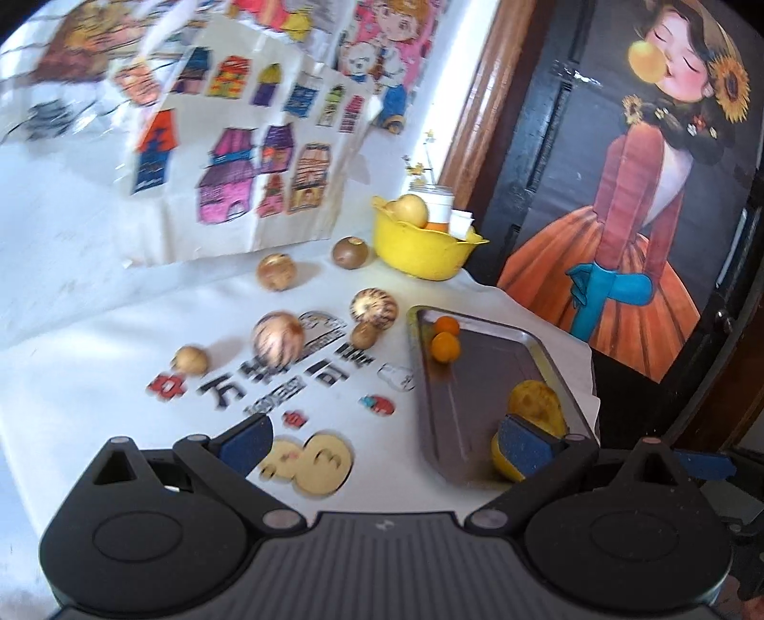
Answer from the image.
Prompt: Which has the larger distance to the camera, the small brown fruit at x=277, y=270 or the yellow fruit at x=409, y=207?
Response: the yellow fruit

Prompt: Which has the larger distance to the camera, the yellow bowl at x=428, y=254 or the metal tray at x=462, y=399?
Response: the yellow bowl

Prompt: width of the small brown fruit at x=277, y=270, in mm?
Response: 49 millimeters

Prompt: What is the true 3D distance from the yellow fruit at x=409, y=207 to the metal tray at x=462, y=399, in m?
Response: 0.310 meters

